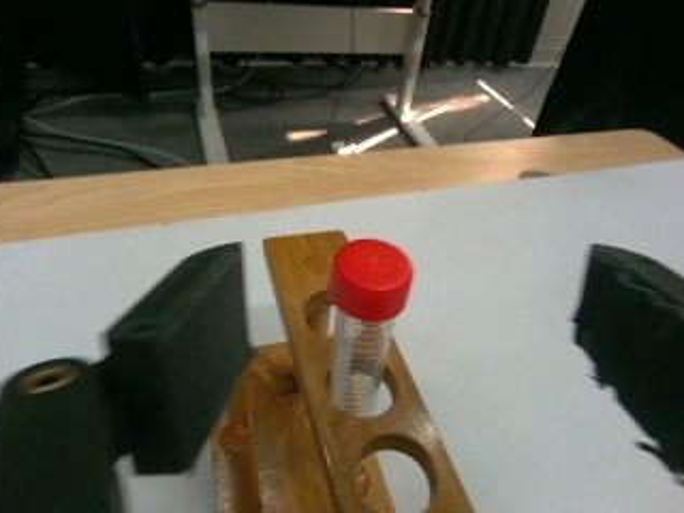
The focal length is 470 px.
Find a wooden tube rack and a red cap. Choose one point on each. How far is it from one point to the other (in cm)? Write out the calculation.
Wooden tube rack: at (291, 447), depth ≈ 19.9 cm
Red cap: at (370, 266), depth ≈ 11.8 cm
Offset across the image ≈ 8.7 cm
Depth offset = 19.9 − 11.8 = 8.1 cm
Distance = √(offset across the image² + depth offset²) = √(8.7² + 8.1²) = 11.9 cm
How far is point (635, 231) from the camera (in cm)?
39.0
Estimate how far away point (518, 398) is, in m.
0.251
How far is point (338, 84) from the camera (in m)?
2.013
